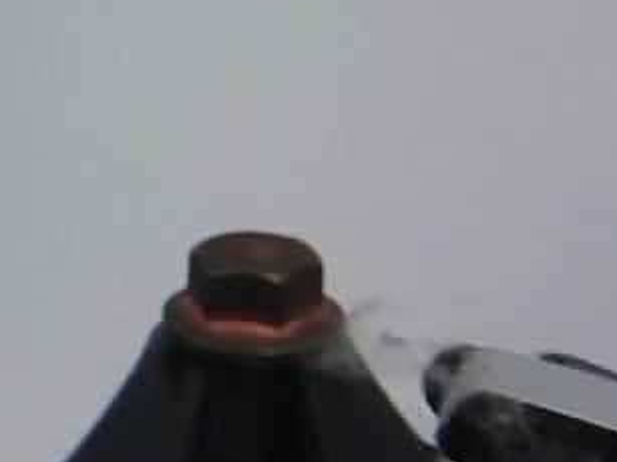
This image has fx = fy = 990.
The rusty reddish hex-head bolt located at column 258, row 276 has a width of 1.5cm.
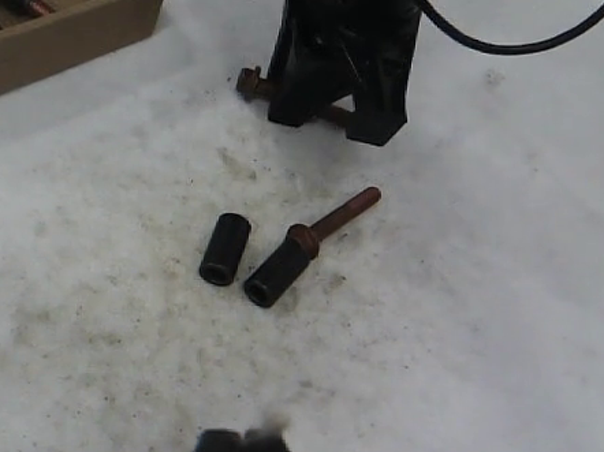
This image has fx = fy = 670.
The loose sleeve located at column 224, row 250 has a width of 1.8cm.
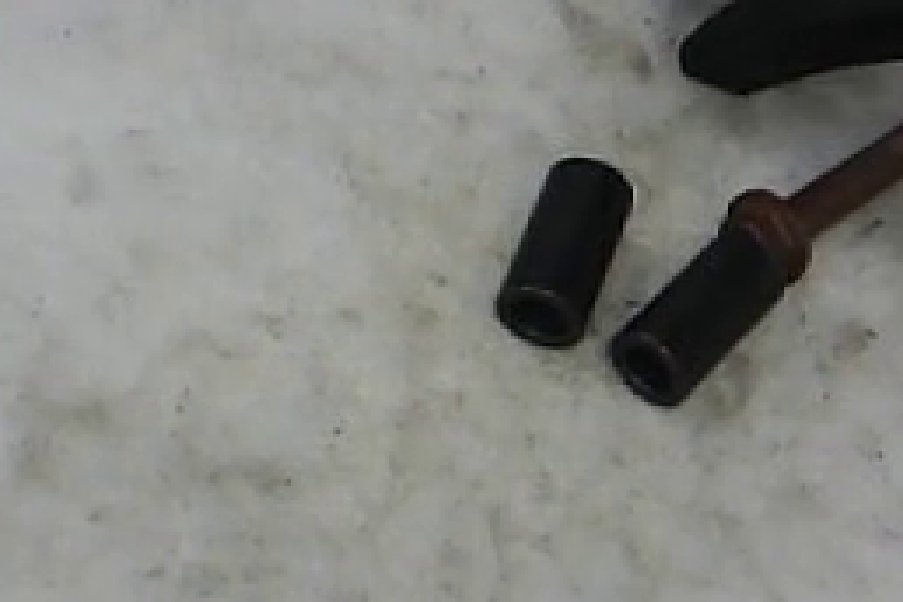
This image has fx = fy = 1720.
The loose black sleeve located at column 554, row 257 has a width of 1.7cm.
